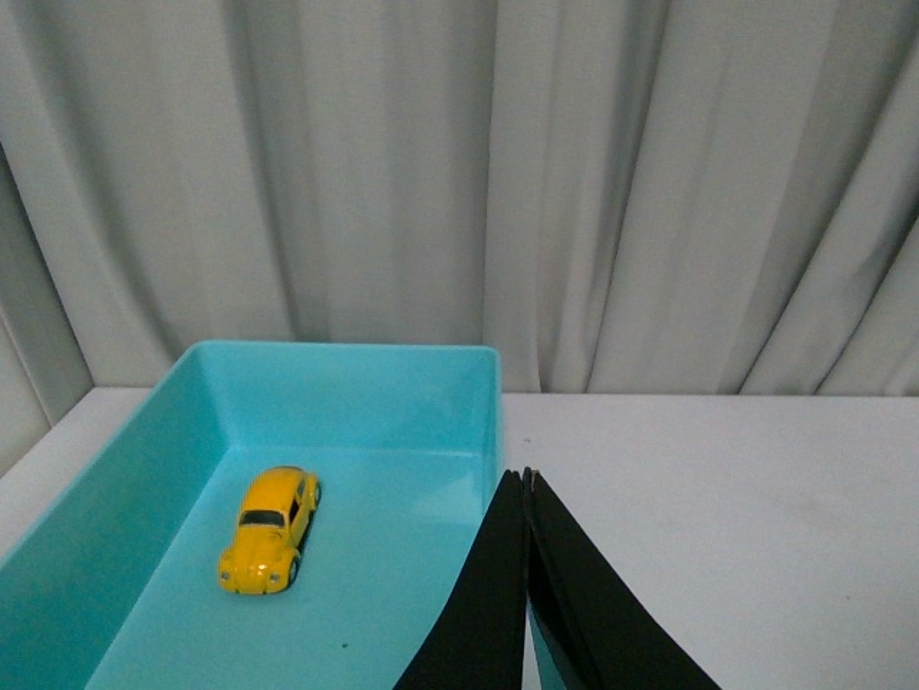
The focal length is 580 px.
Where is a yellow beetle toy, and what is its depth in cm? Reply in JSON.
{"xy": [269, 528], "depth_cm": 37.8}
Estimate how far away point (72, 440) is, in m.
0.51
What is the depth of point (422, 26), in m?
0.39
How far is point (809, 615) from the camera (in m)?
0.37
